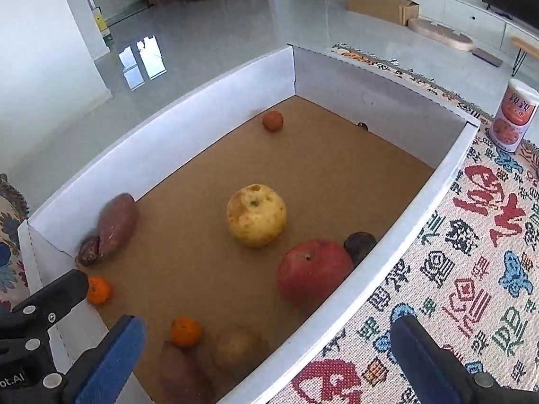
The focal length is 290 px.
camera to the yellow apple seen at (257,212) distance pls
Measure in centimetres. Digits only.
27.8
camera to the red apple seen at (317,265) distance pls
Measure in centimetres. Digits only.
23.0
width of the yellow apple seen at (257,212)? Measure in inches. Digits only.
2.4
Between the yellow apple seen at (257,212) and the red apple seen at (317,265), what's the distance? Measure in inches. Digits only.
3.3
